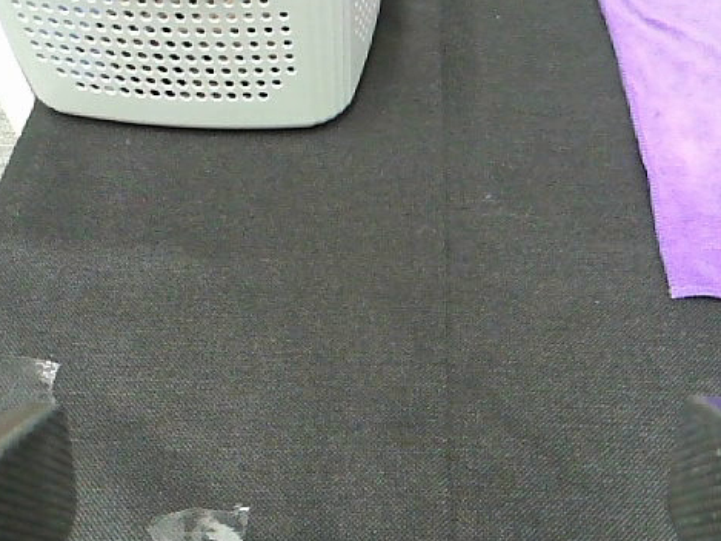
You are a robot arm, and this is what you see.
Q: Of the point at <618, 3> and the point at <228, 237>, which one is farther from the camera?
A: The point at <618, 3>
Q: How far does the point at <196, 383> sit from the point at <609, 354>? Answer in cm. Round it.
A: 22 cm
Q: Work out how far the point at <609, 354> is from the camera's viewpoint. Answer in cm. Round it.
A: 41 cm
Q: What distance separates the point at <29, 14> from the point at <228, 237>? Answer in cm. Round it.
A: 17 cm
